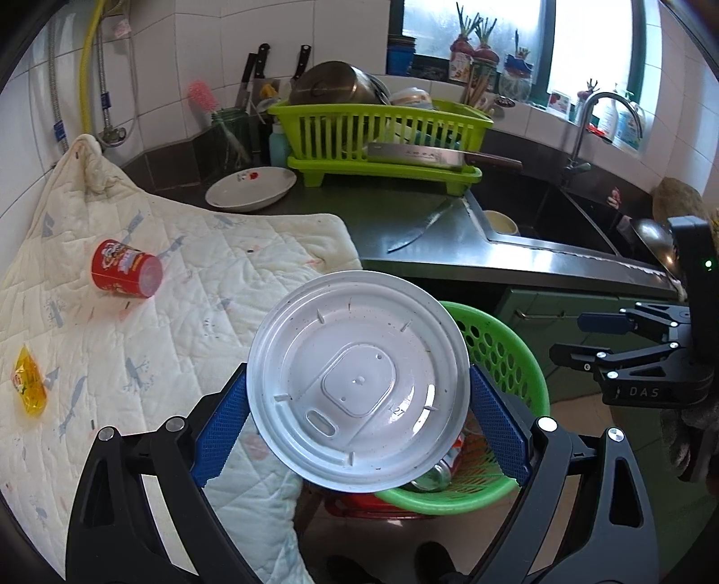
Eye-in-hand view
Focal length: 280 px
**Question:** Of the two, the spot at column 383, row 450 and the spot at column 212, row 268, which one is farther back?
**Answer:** the spot at column 212, row 268

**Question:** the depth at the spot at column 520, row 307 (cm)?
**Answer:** ~44.7 centimetres

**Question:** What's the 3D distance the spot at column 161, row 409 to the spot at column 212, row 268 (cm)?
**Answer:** ~20.4 centimetres

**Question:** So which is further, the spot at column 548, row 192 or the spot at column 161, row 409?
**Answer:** the spot at column 548, row 192

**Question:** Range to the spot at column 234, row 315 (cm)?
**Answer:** ~29.1 centimetres

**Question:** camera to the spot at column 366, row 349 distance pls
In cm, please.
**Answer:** ~12.0 centimetres

